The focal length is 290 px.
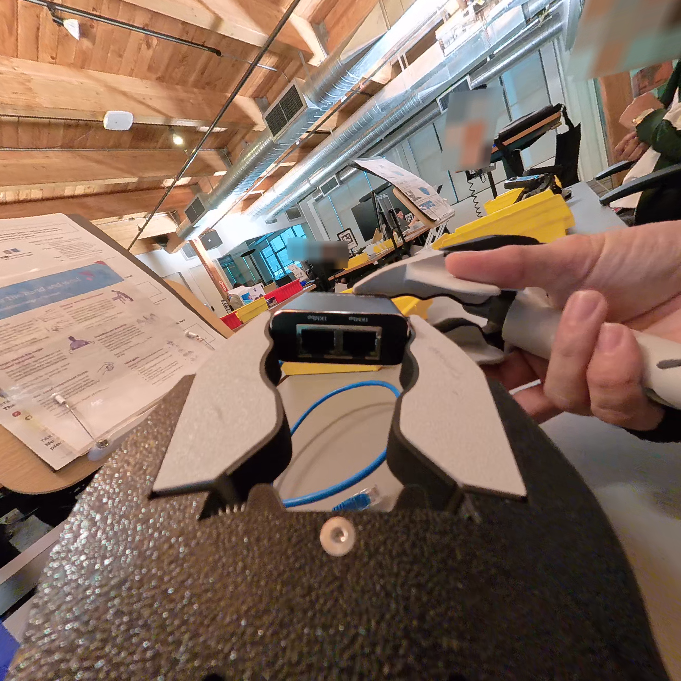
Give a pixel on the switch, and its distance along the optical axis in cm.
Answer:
[339,341], 11.1 cm

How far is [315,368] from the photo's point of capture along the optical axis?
54.0cm

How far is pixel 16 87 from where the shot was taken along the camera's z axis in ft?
7.646

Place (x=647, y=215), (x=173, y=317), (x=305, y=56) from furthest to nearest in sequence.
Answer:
(x=305, y=56), (x=647, y=215), (x=173, y=317)

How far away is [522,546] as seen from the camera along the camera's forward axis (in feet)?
0.168

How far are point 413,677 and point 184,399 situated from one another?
7.4cm

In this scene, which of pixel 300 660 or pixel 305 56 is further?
pixel 305 56

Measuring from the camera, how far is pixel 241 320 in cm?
206.4

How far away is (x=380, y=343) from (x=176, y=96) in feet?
15.410

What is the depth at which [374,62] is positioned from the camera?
315.4cm

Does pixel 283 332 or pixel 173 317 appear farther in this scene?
pixel 173 317

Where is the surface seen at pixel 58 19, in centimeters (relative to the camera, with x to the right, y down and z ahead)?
(-208.6, -237.8, 211.5)

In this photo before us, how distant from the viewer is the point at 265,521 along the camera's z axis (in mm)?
51

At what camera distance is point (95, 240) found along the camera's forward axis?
54.1 cm

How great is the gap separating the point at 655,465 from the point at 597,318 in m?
0.115

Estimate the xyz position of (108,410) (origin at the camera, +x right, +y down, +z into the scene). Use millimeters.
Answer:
(-301, 91, 370)

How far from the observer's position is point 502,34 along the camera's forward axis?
431.6 cm

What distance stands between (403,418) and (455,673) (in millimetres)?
45
